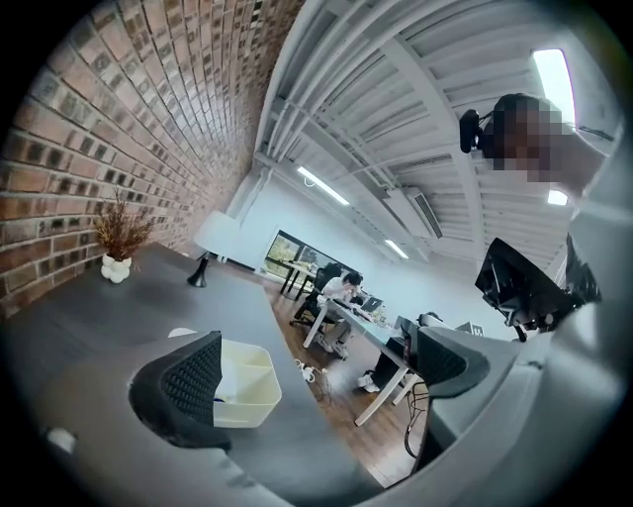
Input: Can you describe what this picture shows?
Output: A wide, round fisheye view of an office with a brick wall on the left, a white ceiling with strip lights, and people near desks, with the dark parts of a gripper in the foreground.
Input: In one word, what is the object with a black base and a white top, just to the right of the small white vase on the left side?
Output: Lamp
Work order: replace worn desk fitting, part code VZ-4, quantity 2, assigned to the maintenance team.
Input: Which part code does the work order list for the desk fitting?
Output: The part code listed is VZ-4.
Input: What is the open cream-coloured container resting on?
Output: On a dark desk
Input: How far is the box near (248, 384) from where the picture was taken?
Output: 0.23 meters
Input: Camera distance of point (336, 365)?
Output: 1.67 meters
